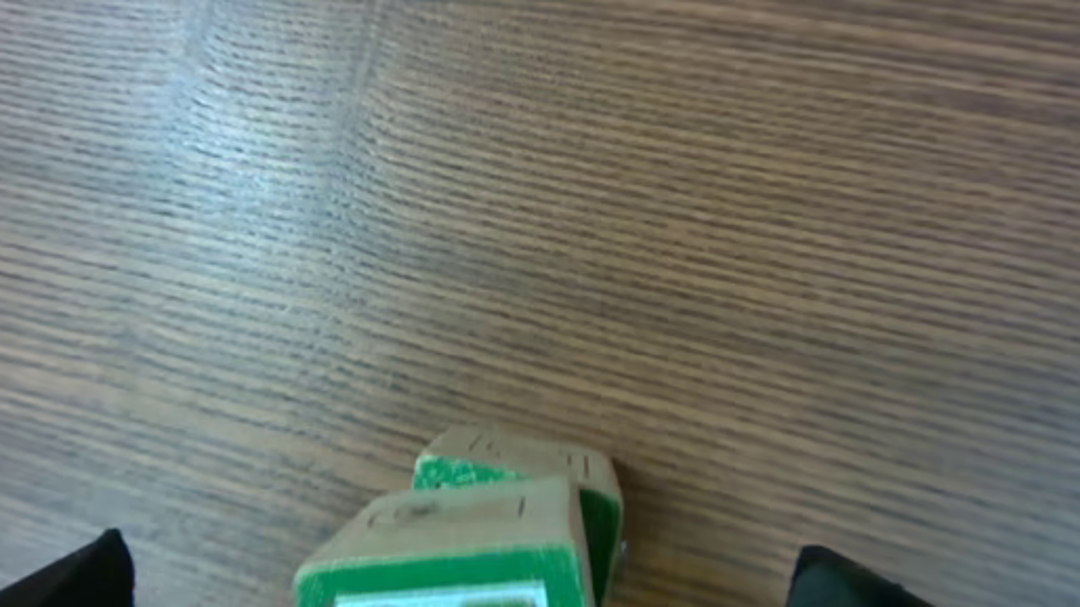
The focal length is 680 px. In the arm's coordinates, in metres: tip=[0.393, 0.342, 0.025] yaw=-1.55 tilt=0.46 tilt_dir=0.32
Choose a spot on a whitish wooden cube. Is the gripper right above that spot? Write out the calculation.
Whitish wooden cube: at (446, 589)
Where the gripper would land: (458, 577)
Offset right in the image ≈ 0.002 m
Offset up in the image ≈ 0.008 m
Image right, in the arm's axes = (cos(yaw), sin(yaw)) = (cos(-1.55), sin(-1.55)) = (0.021, -1.000)
Image up, in the arm's axes = (-sin(yaw), cos(yaw)) = (1.000, 0.021)
Move = offset right × image right + offset up × image up = 0.002 × (0.021, -1.000) + 0.008 × (1.000, 0.021) = (0.008, -0.002) m
New position = tip + move = (0.393, 0.342) + (0.008, -0.002) = (0.401, 0.340) m
Length of the move = √(0.008² + (-0.002)²) = 0.008 m
Lined up (within 0.02 m)? 0.008 < 0.02, so yes
